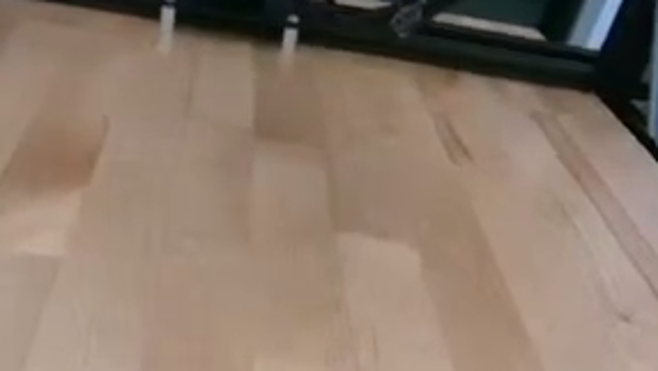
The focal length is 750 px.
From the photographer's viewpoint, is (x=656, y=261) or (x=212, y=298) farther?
(x=656, y=261)

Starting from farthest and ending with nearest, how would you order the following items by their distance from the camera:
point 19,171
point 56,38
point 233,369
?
1. point 56,38
2. point 19,171
3. point 233,369

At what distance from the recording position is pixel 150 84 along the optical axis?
1.760 ft

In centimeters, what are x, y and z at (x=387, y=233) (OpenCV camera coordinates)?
(3.2, 2.8, 43.1)

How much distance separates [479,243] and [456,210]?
1.36 inches

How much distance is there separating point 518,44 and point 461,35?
56 mm

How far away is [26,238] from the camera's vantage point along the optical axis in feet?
1.159

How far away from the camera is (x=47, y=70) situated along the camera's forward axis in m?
0.523

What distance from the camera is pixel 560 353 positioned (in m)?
0.371

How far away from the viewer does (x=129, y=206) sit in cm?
39.8

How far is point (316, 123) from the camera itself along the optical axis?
0.542m

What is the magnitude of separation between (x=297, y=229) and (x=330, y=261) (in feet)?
0.103

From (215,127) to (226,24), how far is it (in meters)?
0.187

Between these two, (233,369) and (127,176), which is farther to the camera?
(127,176)

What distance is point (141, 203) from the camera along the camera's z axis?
403 mm

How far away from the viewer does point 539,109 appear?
662mm

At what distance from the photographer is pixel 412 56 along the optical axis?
0.698 m

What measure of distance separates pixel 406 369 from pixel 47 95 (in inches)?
12.02

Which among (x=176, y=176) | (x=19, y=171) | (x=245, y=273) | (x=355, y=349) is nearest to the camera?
(x=355, y=349)

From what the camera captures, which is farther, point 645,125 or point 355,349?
point 645,125

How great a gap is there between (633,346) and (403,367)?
133 mm

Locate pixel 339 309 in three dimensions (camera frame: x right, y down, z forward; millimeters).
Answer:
(4, 61, 360)

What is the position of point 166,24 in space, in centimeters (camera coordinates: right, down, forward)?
(-13.7, -13.4, 63.5)
